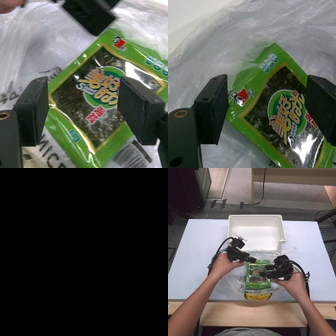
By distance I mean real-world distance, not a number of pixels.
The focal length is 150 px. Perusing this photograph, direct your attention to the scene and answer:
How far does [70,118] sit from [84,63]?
0.221 ft

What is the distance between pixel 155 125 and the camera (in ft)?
0.225

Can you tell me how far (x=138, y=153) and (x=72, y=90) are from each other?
91 mm

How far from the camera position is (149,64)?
16.2 cm

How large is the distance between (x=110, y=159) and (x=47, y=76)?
122 millimetres

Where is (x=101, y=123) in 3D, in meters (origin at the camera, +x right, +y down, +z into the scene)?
(0.017, 0.040, 0.153)

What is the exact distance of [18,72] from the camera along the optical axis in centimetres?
22.4

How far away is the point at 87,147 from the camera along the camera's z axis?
0.476 ft

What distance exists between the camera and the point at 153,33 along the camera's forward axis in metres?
0.190

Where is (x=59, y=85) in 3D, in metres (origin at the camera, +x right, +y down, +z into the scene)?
(-0.030, 0.002, 0.182)

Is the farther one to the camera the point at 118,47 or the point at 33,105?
the point at 118,47

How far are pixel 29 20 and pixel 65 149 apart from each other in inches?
9.08

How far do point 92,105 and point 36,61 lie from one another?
12.0 cm

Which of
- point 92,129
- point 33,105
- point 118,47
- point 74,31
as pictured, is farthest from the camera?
point 74,31

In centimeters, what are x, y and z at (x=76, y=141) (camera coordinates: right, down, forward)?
(-0.8, 5.7, 15.0)

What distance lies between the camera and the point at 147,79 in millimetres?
158

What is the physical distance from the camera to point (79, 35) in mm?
227

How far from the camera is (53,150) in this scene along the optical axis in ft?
0.545

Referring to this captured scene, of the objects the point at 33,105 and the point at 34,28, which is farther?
the point at 34,28

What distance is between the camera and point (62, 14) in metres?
0.260

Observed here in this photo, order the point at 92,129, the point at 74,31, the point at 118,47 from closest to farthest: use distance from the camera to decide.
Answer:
the point at 92,129, the point at 118,47, the point at 74,31

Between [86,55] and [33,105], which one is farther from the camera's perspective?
[86,55]

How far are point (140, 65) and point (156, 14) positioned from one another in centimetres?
9.1
